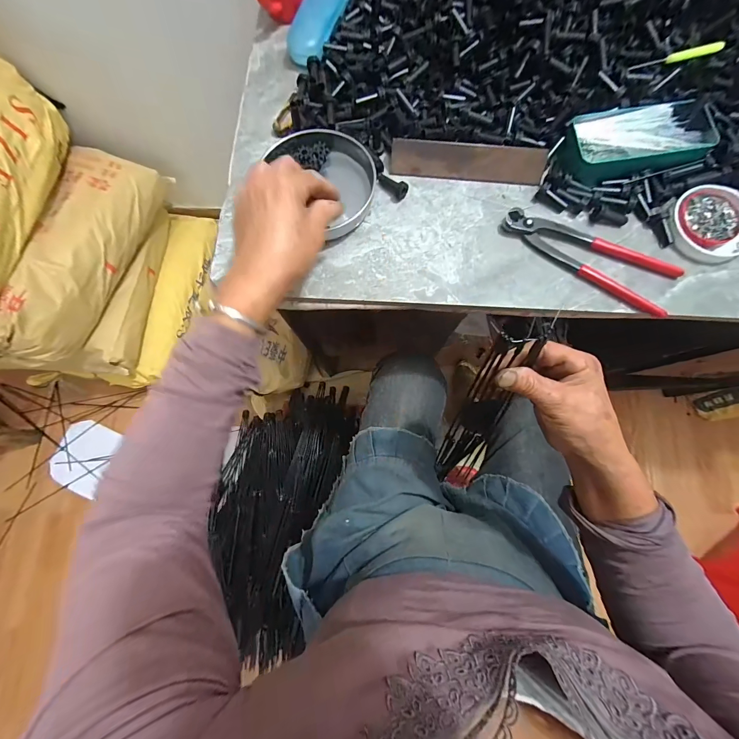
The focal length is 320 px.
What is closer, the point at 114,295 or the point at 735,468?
the point at 114,295

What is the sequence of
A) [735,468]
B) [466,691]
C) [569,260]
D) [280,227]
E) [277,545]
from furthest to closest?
[735,468]
[277,545]
[569,260]
[280,227]
[466,691]

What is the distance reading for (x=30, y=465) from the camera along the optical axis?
4.020 ft

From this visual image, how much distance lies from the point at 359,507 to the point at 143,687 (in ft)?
1.088

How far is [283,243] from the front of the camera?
0.247 m

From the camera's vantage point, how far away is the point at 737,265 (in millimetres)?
369

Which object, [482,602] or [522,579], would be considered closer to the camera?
[482,602]

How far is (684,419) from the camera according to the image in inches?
46.27

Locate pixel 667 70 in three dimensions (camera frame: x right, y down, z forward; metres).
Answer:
(0.369, -0.370, 0.391)

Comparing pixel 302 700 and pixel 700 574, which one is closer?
pixel 302 700

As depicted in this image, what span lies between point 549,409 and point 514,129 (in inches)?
14.08

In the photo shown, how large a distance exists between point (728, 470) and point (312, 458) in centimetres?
146.6

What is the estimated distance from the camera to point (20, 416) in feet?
3.968

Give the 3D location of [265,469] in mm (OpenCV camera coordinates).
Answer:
(-311, 298, 945)

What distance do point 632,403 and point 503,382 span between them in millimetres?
1255

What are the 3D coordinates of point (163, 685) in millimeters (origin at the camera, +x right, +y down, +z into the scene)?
(-90, 138, 138)

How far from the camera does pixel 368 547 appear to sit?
0.406 metres

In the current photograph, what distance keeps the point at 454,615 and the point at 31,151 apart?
1.196 m

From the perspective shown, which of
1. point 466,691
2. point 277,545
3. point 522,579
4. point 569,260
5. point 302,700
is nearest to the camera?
point 302,700

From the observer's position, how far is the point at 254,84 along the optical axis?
1.486 feet

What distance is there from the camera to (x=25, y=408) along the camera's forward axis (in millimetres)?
1219

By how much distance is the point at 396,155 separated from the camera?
1.267 feet

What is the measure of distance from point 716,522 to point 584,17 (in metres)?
1.574
